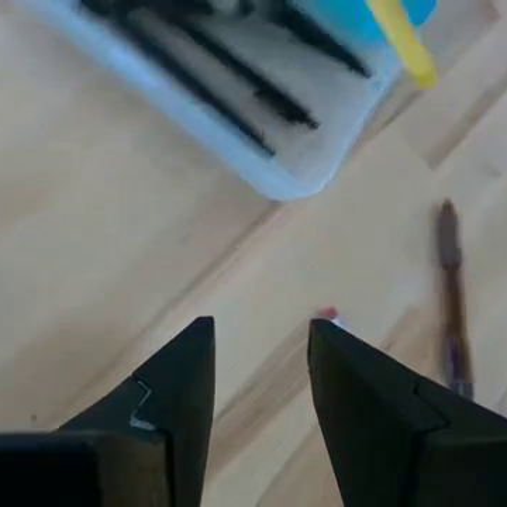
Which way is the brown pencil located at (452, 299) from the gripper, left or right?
right
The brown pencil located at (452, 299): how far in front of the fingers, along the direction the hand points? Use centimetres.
16.7 centimetres
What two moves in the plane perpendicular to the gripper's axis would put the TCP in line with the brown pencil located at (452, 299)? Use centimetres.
right 13.7 centimetres; down 6.7 centimetres
